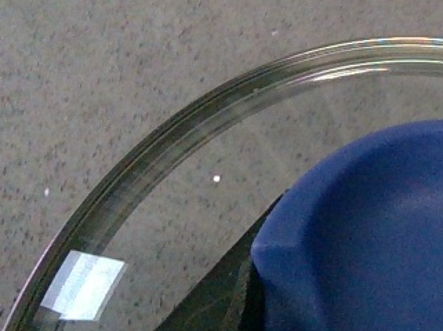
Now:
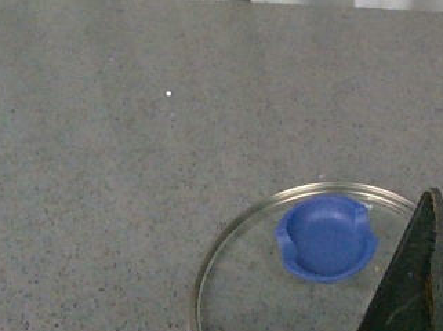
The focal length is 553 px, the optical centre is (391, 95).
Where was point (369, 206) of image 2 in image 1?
out of view
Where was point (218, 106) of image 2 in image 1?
[271, 52]
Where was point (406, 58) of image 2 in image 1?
out of view
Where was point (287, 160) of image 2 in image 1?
hidden
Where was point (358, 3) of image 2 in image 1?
out of view
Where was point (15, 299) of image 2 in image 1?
out of view
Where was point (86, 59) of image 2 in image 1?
out of view
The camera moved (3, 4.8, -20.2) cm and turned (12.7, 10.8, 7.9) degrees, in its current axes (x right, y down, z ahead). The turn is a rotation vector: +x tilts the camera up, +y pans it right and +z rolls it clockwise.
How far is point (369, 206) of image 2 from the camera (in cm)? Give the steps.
Same point in image 1: out of view, so can't triangulate
Depth ≈ 39.8 cm
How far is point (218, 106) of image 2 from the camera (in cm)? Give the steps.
Same point in image 1: (271, 52)
Lens distortion: small
With the camera's turn undone = (271, 52) rotated by (-12.7, -10.8, -7.9) degrees = (157, 202)
Parallax in y = 202 − 106 = 96 px
Pixels from centre = 202 − 95 = 107 px
Depth = (focal length × move down − pixels from centre × move ahead) ÷ parallax = (553 × 4.8 − 107 × (-20.2)) ÷ 96 = (2654.4 − (-2161.4)) ÷ 96 = 4815.8 ÷ 96 = 50.2 cm
